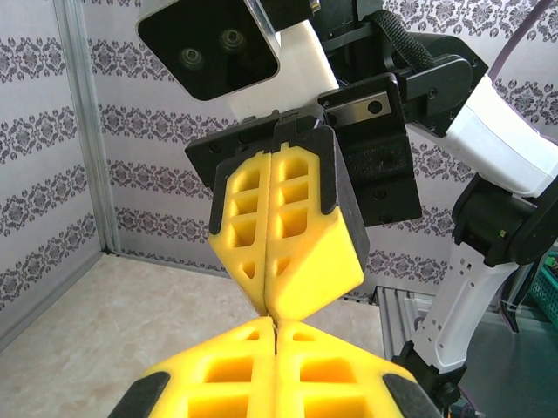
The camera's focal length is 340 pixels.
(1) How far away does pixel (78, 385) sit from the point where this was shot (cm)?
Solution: 57.6
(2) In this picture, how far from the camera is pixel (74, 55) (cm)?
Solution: 71.6
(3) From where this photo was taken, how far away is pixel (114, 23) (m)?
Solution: 0.691
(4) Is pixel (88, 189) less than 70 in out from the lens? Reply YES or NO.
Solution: YES
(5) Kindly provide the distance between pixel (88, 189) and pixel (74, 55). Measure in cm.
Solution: 31.2
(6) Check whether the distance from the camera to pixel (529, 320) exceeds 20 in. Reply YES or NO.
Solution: YES
